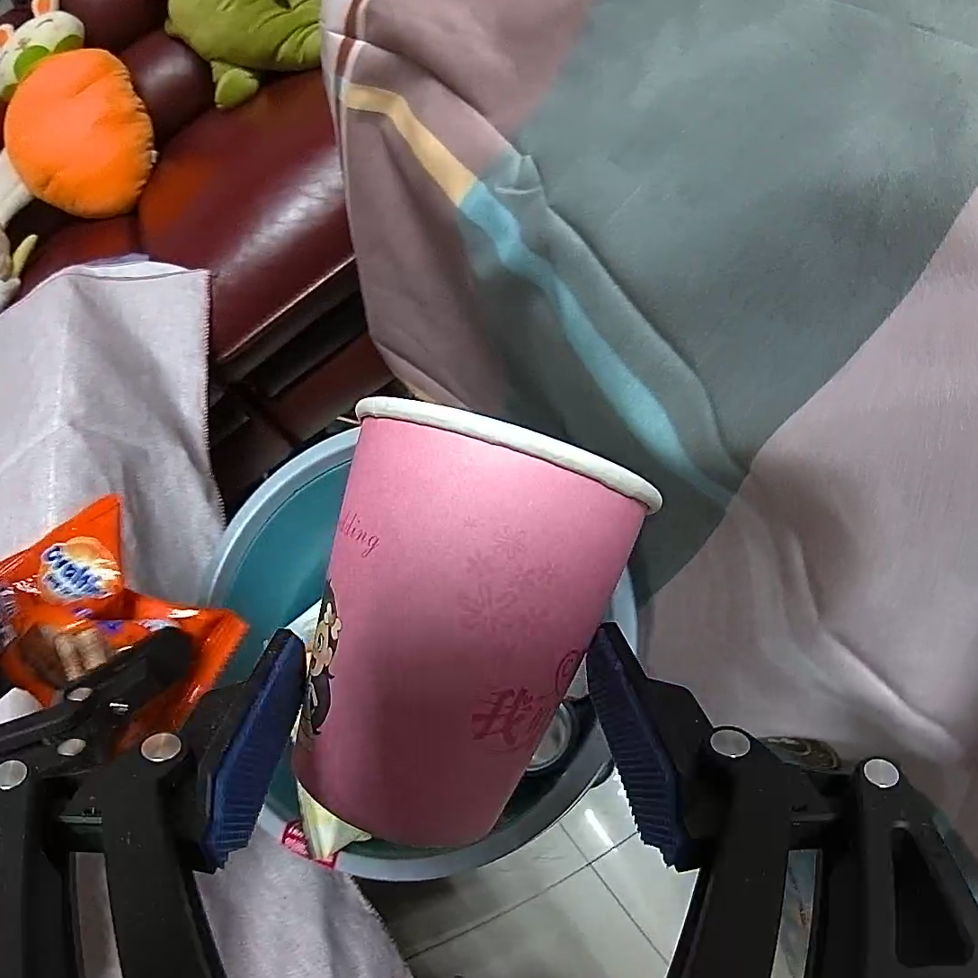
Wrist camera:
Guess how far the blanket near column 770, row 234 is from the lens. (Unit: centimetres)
about 8.8 centimetres
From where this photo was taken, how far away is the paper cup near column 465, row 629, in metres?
about 0.093 metres
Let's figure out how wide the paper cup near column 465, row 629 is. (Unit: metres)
about 0.052 metres
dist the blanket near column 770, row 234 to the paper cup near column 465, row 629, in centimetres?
about 9.8 centimetres
